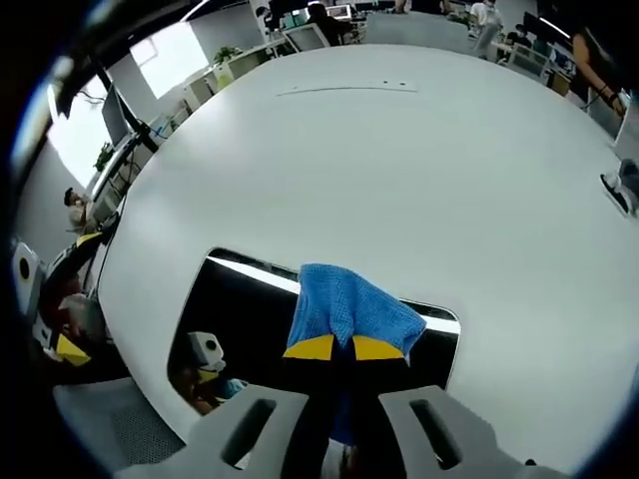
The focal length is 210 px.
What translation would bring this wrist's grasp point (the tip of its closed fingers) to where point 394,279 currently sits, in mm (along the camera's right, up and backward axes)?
(35, 28, -17)

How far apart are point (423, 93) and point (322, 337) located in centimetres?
40.4

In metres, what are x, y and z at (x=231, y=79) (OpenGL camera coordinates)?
(-1.640, 2.707, -2.412)

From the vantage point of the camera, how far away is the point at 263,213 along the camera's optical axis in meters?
0.203

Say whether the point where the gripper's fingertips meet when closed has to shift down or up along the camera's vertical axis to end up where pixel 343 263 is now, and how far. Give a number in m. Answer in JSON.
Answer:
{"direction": "up", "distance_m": 0.039}

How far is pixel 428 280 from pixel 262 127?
33.6 centimetres

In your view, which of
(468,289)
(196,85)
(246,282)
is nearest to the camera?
(468,289)

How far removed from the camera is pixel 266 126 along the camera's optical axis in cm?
30.4

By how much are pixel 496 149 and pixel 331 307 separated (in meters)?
0.276

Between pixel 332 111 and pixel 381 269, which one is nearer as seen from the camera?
pixel 381 269

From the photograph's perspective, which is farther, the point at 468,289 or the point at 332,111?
the point at 332,111

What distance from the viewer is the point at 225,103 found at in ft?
1.572

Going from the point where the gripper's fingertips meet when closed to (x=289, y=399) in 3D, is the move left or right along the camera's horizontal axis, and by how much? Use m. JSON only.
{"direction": "left", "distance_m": 0.025}

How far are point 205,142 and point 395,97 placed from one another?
380mm

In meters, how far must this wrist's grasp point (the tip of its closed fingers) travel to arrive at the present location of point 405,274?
0.057

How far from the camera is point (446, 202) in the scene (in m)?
0.166

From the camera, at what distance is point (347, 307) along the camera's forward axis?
0.112 m

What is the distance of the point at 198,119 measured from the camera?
0.485 meters

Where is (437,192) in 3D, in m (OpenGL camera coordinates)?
(0.100, 0.047, -0.174)

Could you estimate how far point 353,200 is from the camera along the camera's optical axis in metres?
0.187

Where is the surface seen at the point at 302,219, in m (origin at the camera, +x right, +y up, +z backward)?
(-0.025, 0.021, -0.188)

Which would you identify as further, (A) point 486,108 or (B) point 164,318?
(A) point 486,108

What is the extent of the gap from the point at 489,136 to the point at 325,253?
27.7 centimetres

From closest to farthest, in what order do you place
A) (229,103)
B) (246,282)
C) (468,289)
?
1. (468,289)
2. (246,282)
3. (229,103)

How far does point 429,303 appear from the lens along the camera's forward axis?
0.426ft

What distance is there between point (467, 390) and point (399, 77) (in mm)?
519

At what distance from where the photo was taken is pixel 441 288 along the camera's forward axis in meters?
0.133
